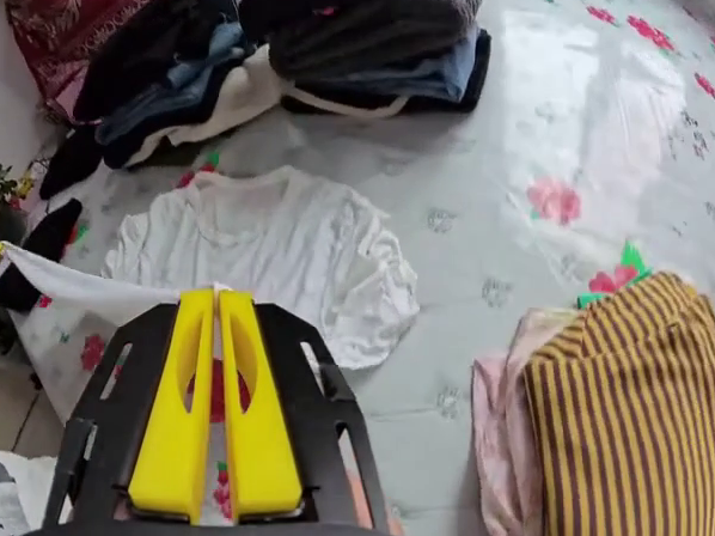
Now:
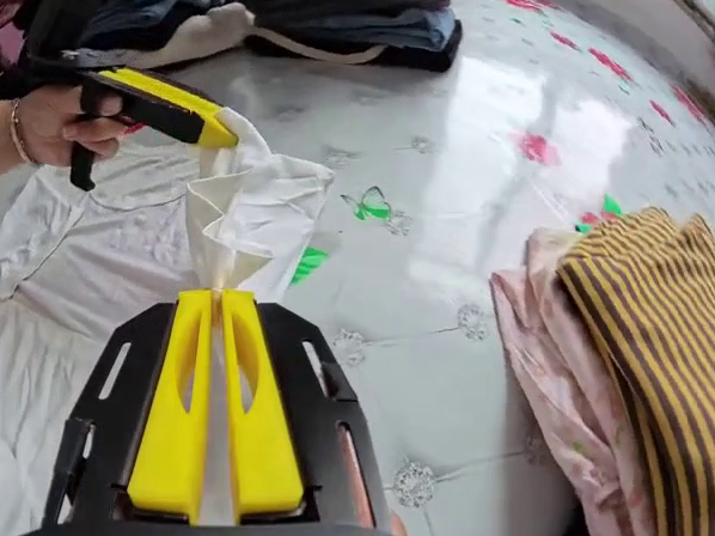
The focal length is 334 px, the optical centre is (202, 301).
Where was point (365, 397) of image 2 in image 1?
hidden
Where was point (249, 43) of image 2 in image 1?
[285, 103]
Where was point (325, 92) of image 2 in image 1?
[354, 162]
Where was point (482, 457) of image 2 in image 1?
[440, 505]
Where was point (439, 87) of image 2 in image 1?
[463, 137]
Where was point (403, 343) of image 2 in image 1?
[391, 418]
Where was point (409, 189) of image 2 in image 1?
[419, 277]
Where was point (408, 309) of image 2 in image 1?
[399, 391]
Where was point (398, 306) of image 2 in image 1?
[392, 389]
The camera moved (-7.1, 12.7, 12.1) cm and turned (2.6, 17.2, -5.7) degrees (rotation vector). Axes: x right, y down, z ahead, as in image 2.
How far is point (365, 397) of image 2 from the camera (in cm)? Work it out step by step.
In image 1: hidden, so can't triangulate
Depth ≈ 23.3 cm
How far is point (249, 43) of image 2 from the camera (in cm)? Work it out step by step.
In image 1: (285, 103)
Lens distortion: too large to triangulate
Depth ≈ 51.5 cm
